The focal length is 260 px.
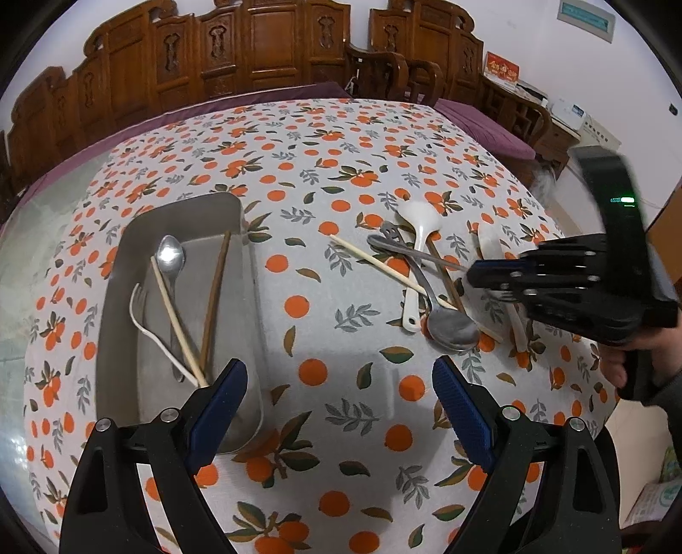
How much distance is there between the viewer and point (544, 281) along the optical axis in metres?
0.139

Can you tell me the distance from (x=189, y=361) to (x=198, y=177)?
27.6cm

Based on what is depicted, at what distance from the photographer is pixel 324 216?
0.279 metres

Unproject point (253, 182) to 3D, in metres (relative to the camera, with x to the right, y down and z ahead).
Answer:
(-0.112, -0.138, 0.305)

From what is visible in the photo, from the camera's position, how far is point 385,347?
0.674 feet

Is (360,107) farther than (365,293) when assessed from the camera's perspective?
Yes

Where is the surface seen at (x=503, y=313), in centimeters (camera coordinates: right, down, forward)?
(16.8, 2.5, 23.3)

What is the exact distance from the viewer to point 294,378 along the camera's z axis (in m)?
0.185

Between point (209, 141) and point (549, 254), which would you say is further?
point (209, 141)

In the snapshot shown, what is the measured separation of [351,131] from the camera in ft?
1.348

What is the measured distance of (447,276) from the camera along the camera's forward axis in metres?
0.250

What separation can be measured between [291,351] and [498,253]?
25.4 centimetres

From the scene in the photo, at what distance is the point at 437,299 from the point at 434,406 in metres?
0.098

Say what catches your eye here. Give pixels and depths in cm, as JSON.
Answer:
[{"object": "grey tray", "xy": [192, 213], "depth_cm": 21.7}, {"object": "metal spoon", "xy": [171, 256], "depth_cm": 21.1}, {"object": "orange-patterned cloth", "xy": [324, 162], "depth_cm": 34.1}, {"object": "white fork", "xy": [160, 344], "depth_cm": 17.2}]

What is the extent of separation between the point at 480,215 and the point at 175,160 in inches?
19.13

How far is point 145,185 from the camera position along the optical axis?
0.300 meters

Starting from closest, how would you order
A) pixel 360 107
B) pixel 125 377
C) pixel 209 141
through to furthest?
pixel 125 377 < pixel 209 141 < pixel 360 107

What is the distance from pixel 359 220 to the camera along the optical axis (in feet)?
0.922
